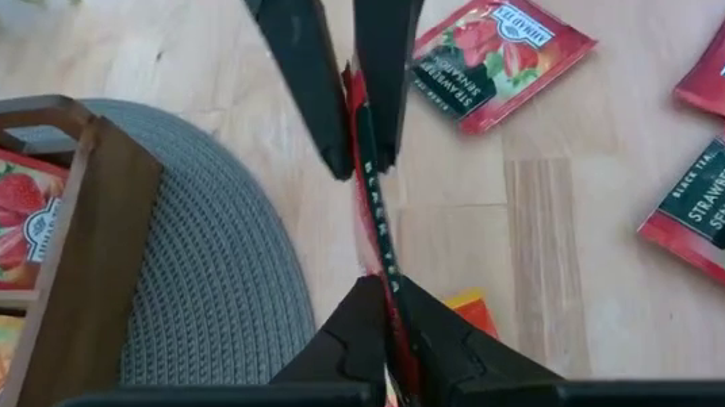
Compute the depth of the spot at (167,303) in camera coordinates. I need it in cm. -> approx. 19.8cm
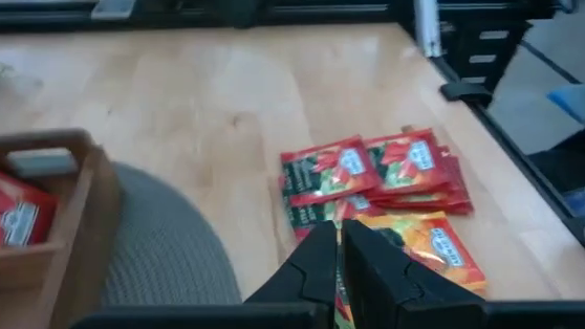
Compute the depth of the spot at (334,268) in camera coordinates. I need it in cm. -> approx. 7.3cm
